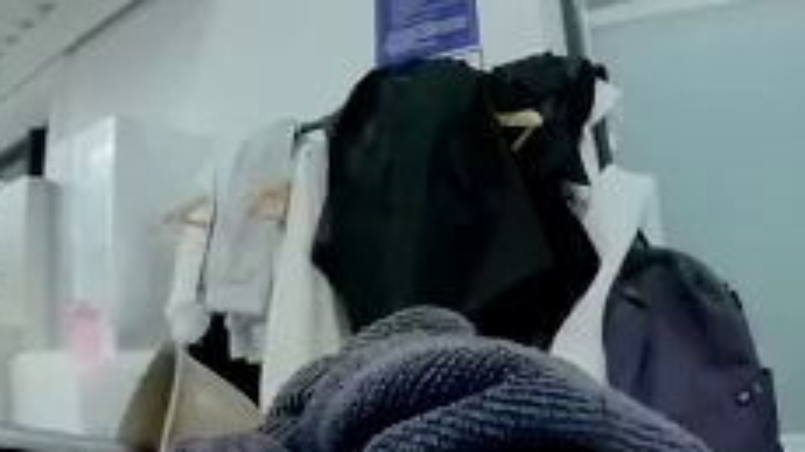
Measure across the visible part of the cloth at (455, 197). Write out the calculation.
Physical span ≈ 41.3 cm
Endpoints: (329, 184), (573, 210)
Span in pixels = √((573 - 329)² + (210 - 184)²) = 245 px
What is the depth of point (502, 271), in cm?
71.1
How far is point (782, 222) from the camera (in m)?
1.21
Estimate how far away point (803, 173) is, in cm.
119.5
